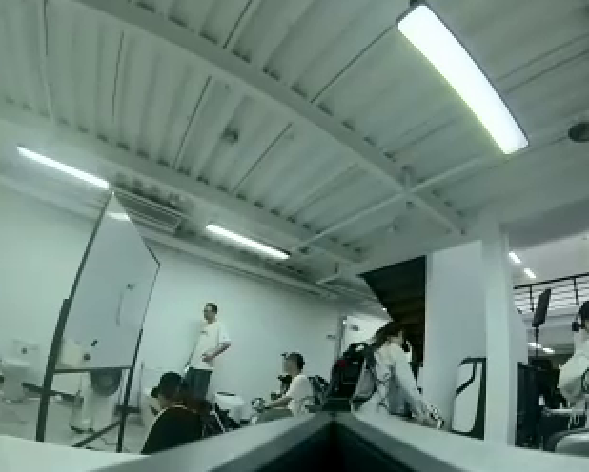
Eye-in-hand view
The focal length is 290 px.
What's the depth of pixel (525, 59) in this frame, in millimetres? 1303 millimetres
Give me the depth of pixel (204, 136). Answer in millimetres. 2593 millimetres
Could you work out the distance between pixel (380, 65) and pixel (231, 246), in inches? 138.7 inches
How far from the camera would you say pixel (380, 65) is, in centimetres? 168.1 centimetres
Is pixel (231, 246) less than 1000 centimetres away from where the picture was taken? yes
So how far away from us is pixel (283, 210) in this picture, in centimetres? 354.2 centimetres
